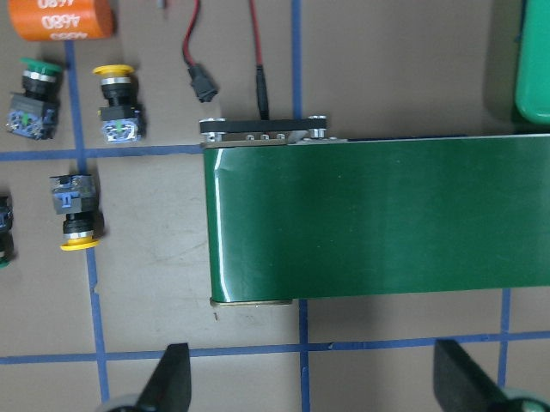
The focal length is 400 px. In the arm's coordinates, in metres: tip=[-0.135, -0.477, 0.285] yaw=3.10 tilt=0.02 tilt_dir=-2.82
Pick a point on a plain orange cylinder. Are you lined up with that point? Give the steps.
Plain orange cylinder: pixel (39, 21)
Going straight down, the gripper lands at: (287, 243)
Offset right in the image: about -0.232 m
Offset up in the image: about 0.218 m
Image right, in the arm's axes = (cos(yaw), sin(yaw)) = (cos(3.10), sin(3.10)) = (-0.999, 0.042)
Image up, in the arm's axes = (-sin(yaw), cos(yaw)) = (-0.042, -0.999)
Move = offset right * image right + offset up * image up = -0.232 * (-0.999, 0.042) + 0.218 * (-0.042, -0.999) = (0.223, -0.228) m
Goal = tip + move = (-0.135, -0.477) + (0.223, -0.228) = (0.088, -0.705) m
Length of the move = sqrt(0.223^2 + (-0.228)^2) = 0.319 m
Lined up (within 0.02 m)? 0.319 >= 0.02, so no
